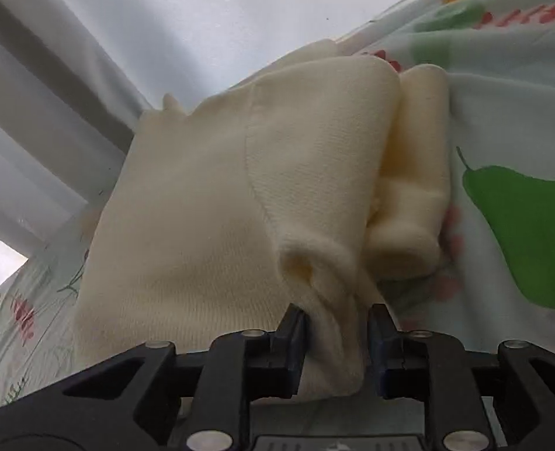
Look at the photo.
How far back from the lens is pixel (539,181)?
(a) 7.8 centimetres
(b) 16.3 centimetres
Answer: (b) 16.3 centimetres
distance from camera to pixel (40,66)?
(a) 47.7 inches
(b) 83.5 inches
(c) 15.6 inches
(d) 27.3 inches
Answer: (c) 15.6 inches
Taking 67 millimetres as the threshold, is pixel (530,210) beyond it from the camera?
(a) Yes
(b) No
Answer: (a) Yes
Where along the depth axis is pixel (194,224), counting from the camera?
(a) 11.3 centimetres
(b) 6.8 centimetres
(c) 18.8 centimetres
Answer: (c) 18.8 centimetres
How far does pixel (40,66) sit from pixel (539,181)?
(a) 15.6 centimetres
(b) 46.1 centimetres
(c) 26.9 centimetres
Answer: (b) 46.1 centimetres
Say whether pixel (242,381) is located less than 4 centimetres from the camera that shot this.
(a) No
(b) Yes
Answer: (a) No
